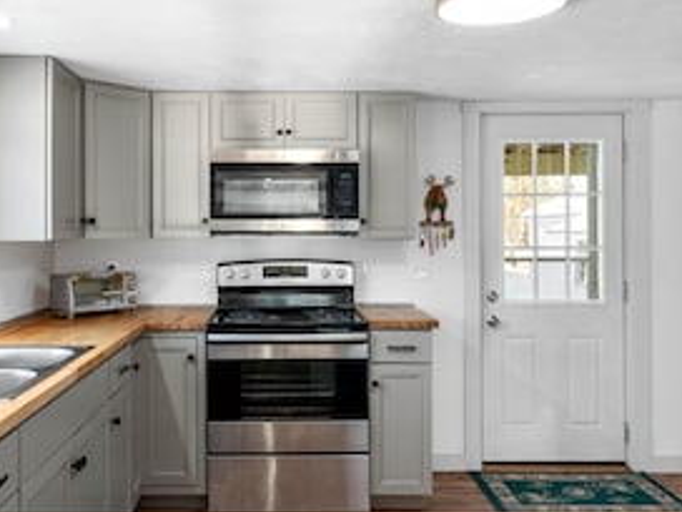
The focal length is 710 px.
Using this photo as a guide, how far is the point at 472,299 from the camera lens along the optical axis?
4.09 m

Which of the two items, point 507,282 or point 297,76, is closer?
point 297,76

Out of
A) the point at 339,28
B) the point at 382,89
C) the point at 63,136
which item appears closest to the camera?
the point at 339,28

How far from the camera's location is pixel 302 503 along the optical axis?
340 cm

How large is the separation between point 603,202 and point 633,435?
130cm

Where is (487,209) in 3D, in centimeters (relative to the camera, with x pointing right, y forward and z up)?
(79, 411, 27)

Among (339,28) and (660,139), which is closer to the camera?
(339,28)

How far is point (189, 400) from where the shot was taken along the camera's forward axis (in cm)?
334

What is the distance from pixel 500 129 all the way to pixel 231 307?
179 cm

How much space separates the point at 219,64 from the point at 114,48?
1.54 feet

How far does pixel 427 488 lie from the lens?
3.55 m

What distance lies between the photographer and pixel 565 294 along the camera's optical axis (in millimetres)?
4172

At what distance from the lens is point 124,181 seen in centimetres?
351

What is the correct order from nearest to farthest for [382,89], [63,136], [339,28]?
[339,28]
[63,136]
[382,89]

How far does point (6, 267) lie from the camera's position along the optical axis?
317 centimetres

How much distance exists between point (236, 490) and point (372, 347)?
36.4 inches

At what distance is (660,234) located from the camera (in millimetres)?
4166

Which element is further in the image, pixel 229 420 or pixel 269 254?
pixel 269 254

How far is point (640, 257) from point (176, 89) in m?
2.68

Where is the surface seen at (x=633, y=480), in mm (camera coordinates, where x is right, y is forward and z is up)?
(1524, 4062, -1187)

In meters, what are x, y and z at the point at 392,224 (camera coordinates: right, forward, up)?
(0.25, 3.79, 0.17)

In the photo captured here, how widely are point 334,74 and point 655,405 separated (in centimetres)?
259

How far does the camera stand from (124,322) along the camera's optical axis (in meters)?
3.37
